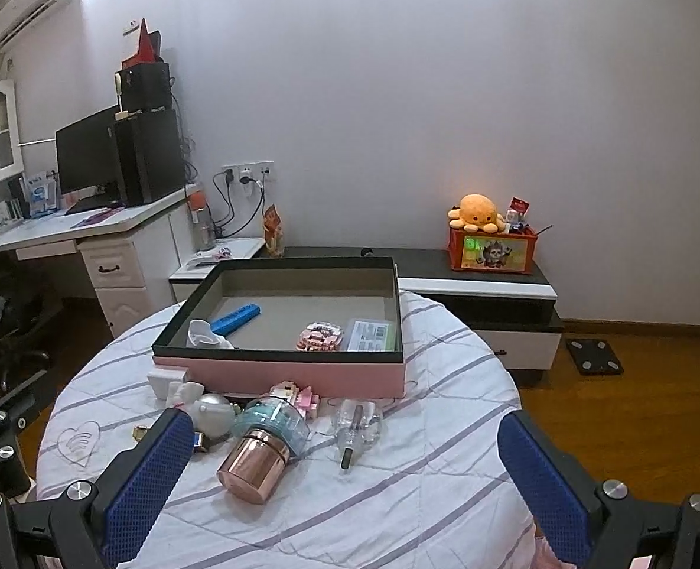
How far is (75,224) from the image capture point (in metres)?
1.172

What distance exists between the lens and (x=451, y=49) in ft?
3.732

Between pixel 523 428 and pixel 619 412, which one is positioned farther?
pixel 619 412

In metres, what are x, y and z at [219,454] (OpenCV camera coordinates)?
(-0.122, 0.157, 0.297)

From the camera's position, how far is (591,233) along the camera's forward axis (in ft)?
4.463

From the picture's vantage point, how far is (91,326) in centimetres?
180.3

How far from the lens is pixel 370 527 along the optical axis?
22.9 centimetres

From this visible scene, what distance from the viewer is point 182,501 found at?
246mm

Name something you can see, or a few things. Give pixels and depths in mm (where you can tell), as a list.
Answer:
- low cabinet (474, 284): 1218 mm
- rose-gold cup (252, 464): 253 mm
- teal jar (275, 421): 283 mm
- white striped cloth (351, 545): 217 mm
- clear bottle (354, 426)

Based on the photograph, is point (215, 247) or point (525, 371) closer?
point (525, 371)

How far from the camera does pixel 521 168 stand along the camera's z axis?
1306 millimetres

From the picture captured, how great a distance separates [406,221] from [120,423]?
1321mm

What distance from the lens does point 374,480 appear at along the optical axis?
0.271 m

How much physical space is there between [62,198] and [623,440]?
2.977m

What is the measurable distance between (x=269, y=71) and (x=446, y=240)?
101.3 centimetres

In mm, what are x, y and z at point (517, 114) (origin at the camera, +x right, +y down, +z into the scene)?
(652, -676, 1211)

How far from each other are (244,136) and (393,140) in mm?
616

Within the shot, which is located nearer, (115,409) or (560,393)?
(115,409)
